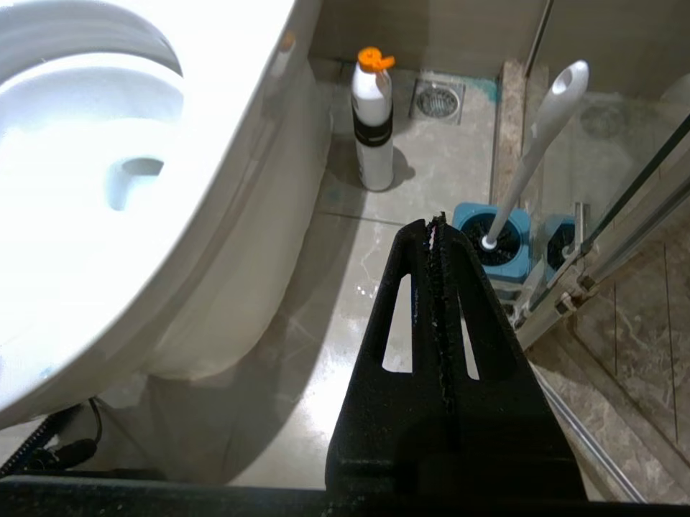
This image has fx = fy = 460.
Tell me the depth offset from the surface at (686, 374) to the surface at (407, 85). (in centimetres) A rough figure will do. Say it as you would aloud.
Thirty-four centimetres
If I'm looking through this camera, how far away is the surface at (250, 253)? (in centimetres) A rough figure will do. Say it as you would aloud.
Sixty-eight centimetres
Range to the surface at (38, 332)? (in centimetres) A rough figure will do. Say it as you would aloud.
Thirty-four centimetres
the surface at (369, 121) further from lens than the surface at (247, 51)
Yes
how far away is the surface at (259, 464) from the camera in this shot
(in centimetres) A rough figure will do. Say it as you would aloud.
Sixty-six centimetres
